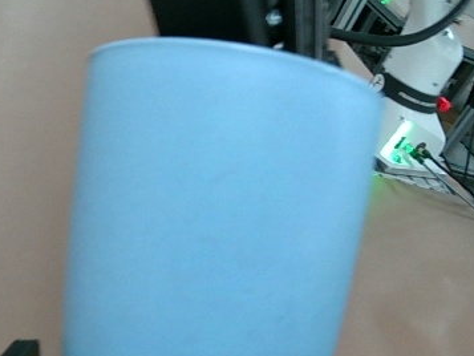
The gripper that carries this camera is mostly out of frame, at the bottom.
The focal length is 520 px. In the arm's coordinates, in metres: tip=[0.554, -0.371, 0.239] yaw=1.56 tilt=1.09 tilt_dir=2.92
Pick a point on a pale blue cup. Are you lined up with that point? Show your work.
Pale blue cup: at (215, 259)
Spot straight below the gripper: (186, 353)
Offset right in the picture ~ -0.011 m, after correcting for the viewing angle (in raw pixels, the point is right of the landing spot)
Offset up in the picture ~ -0.011 m, after correcting for the viewing angle (in raw pixels, the point is above the landing spot)
Picture right, in the arm's axes = (cos(yaw), sin(yaw)) = (cos(1.56), sin(1.56)) = (0.011, 1.000)
Picture up, in the arm's axes = (-sin(yaw), cos(yaw)) = (-1.000, 0.011)
Move = offset right * picture right + offset up * picture up = -0.011 * (0.011, 1.000) + (-0.011) * (-1.000, 0.011) = (0.011, -0.011) m
Target = tip + move = (0.554, -0.371) + (0.011, -0.011) = (0.565, -0.382) m
Length of the move = sqrt(0.011**2 + (-0.011)**2) = 0.016 m
Lined up (within 0.02 m)? 0.016 < 0.02, so yes
